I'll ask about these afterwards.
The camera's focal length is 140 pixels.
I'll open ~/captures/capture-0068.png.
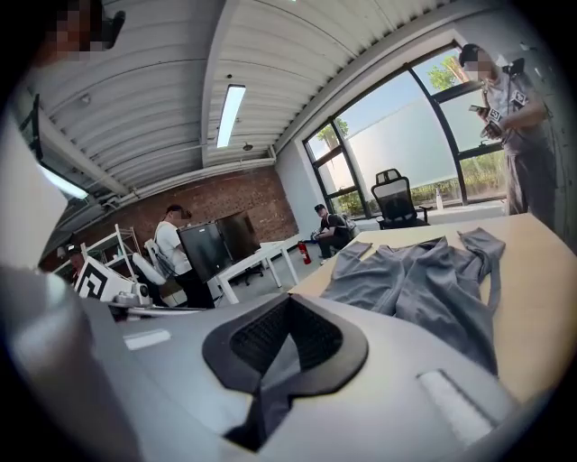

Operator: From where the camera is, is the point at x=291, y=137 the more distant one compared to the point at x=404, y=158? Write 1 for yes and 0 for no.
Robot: 1
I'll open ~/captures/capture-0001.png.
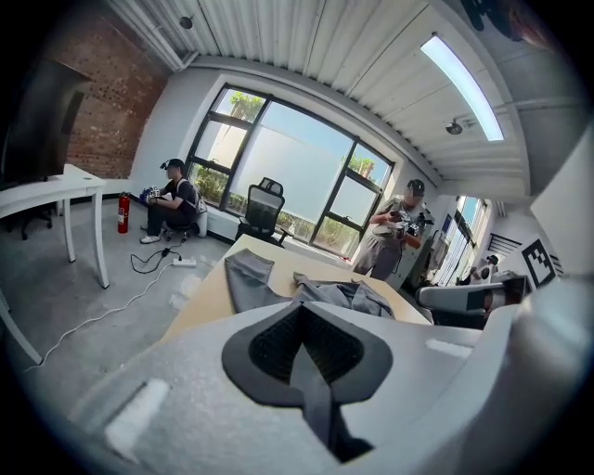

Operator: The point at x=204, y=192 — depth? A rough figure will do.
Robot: Close to 2.1 m.
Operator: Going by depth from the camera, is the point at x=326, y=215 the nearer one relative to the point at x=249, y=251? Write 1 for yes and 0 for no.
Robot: 0
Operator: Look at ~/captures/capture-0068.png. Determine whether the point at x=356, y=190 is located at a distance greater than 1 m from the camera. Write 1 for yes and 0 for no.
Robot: 1
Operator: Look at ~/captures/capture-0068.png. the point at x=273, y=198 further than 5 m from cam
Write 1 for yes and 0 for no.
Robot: 0
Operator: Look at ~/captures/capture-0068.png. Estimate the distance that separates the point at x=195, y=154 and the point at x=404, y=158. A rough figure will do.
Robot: That's roughly 3.7 m.
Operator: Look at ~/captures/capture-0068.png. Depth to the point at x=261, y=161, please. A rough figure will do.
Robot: 3.1 m from the camera.
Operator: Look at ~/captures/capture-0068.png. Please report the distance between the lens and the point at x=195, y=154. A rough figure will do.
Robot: The depth is 2.2 m.
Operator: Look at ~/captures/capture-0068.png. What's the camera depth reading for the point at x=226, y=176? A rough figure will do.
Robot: I'd estimate 3.0 m.
